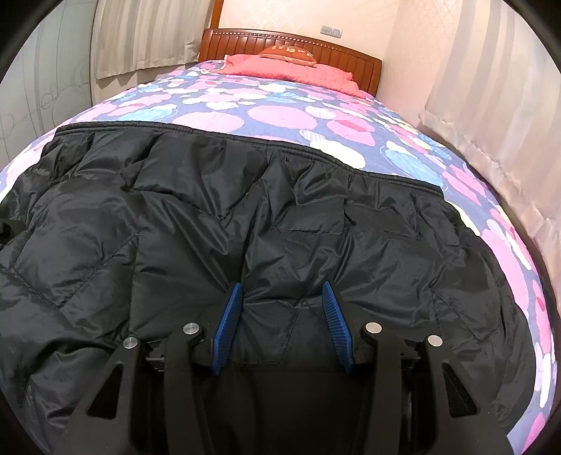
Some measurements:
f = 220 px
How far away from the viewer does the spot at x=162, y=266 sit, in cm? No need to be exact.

10 cm.

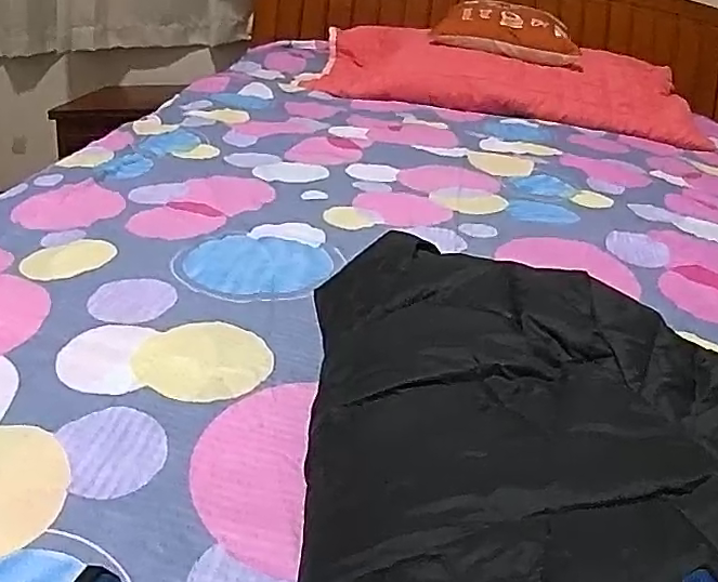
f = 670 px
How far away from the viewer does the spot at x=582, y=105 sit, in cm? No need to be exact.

143 cm.

